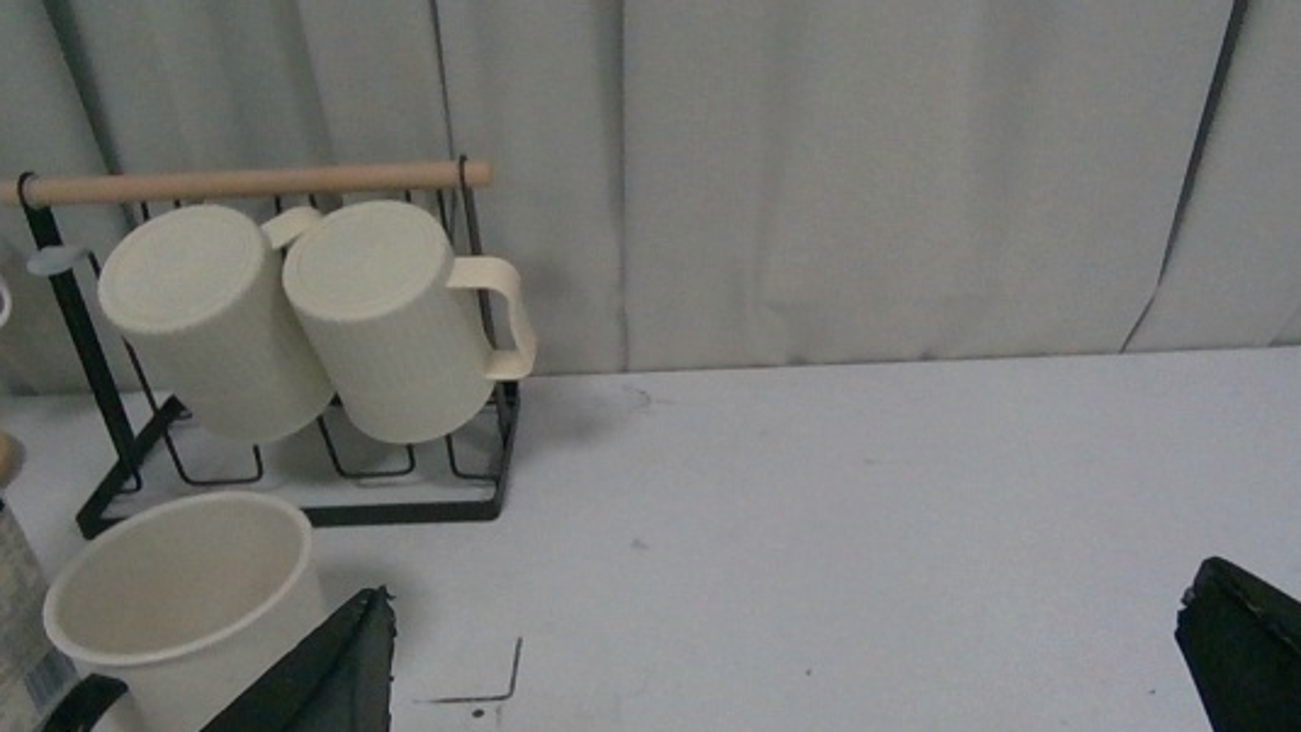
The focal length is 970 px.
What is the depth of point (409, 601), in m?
0.470
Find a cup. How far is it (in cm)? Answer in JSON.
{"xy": [380, 290], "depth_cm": 42.0}
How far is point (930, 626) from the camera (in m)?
0.448
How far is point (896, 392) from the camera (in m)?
0.623
